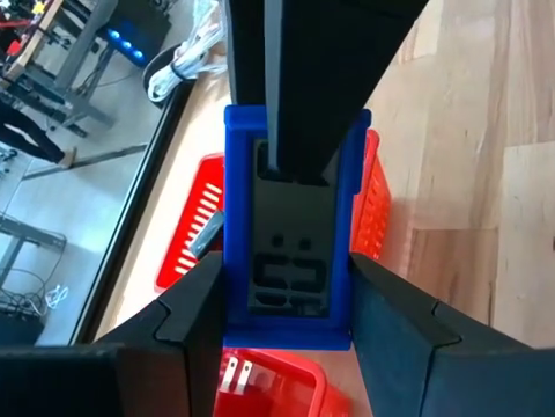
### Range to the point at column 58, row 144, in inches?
124.3 inches

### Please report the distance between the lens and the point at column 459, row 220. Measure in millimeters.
218 millimeters

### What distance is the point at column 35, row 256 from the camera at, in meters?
2.535 meters

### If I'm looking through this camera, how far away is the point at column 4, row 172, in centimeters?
327.7 centimeters

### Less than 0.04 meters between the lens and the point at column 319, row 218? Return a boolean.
false

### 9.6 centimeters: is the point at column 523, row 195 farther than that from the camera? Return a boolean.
true

